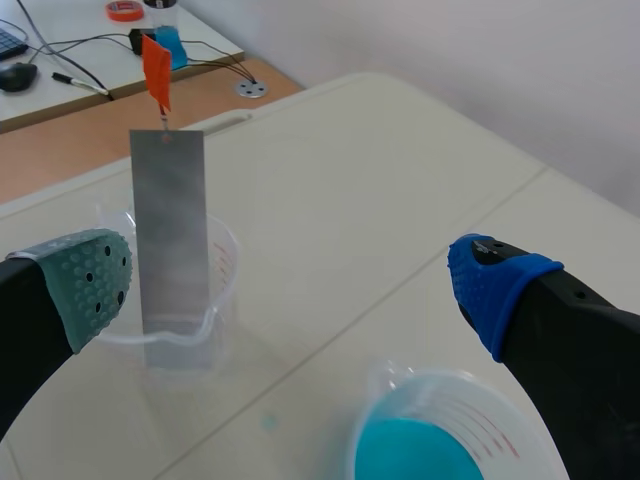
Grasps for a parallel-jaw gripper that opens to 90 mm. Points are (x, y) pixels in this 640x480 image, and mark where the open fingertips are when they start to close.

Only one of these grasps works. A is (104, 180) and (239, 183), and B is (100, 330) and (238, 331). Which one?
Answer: A

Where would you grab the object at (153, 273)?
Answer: [[125, 278], [250, 298]]

